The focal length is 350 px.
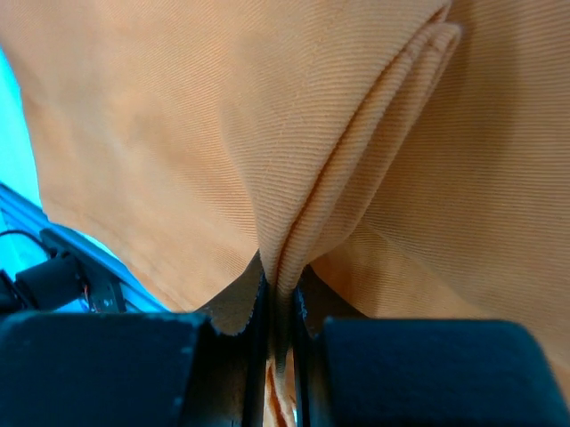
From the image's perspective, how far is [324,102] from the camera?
0.099 m

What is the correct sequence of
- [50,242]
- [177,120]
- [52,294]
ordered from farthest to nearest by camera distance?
[50,242] → [52,294] → [177,120]

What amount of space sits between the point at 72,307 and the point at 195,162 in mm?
394

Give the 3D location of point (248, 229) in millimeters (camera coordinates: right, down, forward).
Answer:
(-20, 9, 189)

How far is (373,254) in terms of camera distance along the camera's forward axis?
0.149m

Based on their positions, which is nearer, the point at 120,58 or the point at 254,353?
the point at 254,353

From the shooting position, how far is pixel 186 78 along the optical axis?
18.6cm

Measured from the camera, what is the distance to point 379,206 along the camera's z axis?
0.134m

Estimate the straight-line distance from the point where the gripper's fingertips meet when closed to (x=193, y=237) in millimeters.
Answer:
101

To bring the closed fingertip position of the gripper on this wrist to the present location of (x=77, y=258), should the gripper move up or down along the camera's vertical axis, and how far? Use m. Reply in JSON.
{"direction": "down", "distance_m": 0.040}

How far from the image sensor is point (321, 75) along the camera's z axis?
0.100 m

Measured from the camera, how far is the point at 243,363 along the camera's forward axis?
0.060 meters

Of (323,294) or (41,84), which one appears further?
(41,84)

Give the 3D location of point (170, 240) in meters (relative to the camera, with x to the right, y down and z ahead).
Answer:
(-0.084, 0.020, 0.253)

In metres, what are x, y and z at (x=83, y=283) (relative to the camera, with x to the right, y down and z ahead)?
(-0.263, 0.091, 0.447)

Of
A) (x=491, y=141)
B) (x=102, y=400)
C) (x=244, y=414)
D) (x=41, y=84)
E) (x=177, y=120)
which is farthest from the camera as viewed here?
(x=41, y=84)

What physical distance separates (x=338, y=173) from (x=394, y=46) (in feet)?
0.122

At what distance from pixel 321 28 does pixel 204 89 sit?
8.0cm

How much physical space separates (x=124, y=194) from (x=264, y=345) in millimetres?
215

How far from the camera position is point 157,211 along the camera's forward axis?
25.1 cm

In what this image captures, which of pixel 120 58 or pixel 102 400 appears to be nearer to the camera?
pixel 102 400

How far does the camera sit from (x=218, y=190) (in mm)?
197

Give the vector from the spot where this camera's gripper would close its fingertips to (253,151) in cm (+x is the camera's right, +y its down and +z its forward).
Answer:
(-1.3, -4.7, 1.5)

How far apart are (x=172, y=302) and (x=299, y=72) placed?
213 millimetres

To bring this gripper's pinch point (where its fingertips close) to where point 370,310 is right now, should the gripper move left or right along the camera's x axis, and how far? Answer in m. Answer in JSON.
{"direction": "right", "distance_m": 0.041}

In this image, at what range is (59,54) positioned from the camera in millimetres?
259
